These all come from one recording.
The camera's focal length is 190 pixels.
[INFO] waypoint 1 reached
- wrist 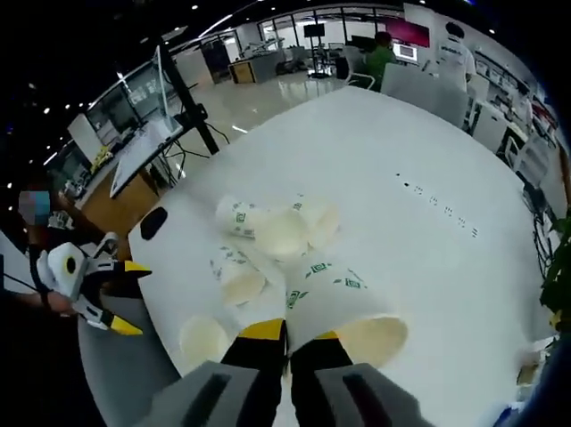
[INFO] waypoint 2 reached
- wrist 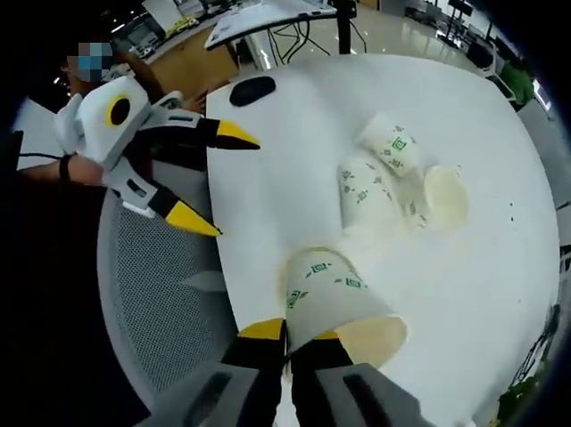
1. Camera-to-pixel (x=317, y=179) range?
That's 26.1 centimeters.
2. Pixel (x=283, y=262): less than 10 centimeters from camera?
No.
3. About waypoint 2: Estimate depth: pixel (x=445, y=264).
It's roughly 20.5 centimeters from the lens.
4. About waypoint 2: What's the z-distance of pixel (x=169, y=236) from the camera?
Depth: 23.9 centimeters.
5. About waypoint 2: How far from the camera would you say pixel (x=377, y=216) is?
It's 18.7 centimeters away.
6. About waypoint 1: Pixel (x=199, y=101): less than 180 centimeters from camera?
No.
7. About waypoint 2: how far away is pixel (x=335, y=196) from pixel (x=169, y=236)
Somewhere around 25.0 centimeters.
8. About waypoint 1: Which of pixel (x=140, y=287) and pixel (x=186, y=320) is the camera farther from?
Pixel (x=140, y=287), I'd say.
